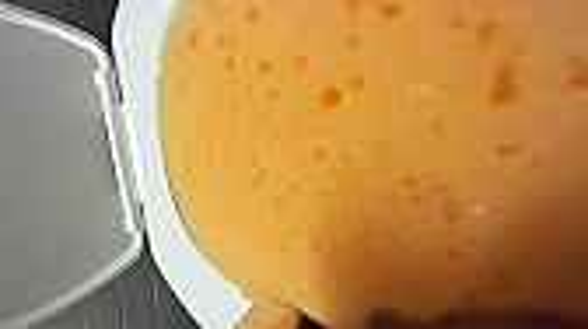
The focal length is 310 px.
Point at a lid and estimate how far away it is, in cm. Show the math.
Pixel: (71, 204)
Opposite edges: (71, 29), (71, 302)
Apparent size = 302 - 29 = 273 px
Actual size: about 32.3 cm
Distance = focal length * actual size / apparent size = 310 * 32.3 / 273 = 36.7 cm
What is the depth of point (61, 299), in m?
0.36
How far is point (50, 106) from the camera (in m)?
0.36
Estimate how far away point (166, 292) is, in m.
0.79
